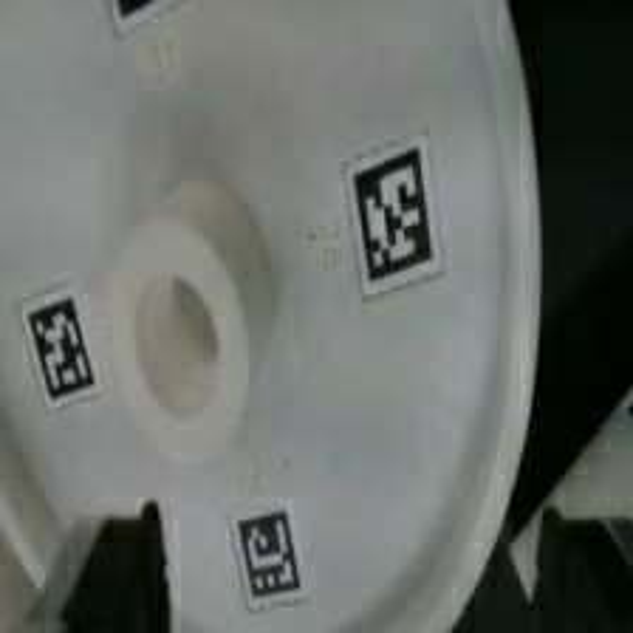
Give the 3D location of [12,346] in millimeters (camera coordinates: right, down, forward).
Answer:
(-111, 7, 161)

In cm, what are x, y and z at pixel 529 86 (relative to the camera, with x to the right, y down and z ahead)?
(5.9, -3.6, 12.8)

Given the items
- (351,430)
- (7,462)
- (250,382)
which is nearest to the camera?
(250,382)

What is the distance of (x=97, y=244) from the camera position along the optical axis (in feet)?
0.490

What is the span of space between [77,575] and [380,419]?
0.323 feet

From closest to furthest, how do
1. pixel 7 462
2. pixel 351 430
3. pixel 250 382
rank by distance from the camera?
1. pixel 250 382
2. pixel 351 430
3. pixel 7 462

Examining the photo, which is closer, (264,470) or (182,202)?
(182,202)

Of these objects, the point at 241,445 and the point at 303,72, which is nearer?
the point at 303,72

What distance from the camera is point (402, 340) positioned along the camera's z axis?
5.69 inches

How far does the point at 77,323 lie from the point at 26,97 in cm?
4.4

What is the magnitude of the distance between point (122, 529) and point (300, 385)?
3.16 inches

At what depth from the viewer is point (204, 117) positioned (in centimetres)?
13.7

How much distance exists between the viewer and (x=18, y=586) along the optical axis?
181 millimetres

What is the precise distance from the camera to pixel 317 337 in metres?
0.148

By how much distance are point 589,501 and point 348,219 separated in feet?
0.275

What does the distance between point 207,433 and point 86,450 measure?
63 millimetres

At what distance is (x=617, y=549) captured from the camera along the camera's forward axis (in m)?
0.073

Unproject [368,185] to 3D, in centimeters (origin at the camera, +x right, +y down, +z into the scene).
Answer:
(1.5, -2.2, 13.6)

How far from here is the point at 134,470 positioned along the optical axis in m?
0.167

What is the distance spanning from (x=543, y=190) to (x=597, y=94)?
20 millimetres

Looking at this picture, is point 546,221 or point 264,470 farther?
point 264,470

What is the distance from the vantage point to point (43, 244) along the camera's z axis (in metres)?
0.151

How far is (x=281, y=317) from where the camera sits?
14.9 centimetres
